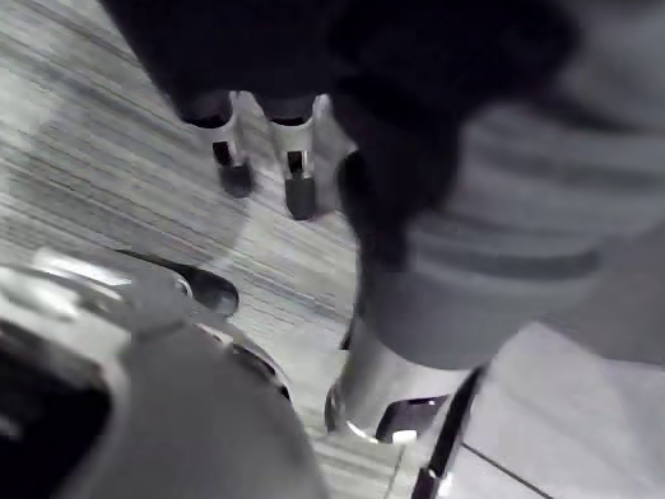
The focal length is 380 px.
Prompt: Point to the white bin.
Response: I can't find the white bin in this picture.

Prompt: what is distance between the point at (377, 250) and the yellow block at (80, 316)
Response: I can't spot any yellow block.

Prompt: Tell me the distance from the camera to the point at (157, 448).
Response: Maybe 4.1 inches.

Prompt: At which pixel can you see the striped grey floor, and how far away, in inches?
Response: (69, 88), 20.6 inches

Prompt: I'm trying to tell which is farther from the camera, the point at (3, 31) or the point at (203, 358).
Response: The point at (3, 31) is further.

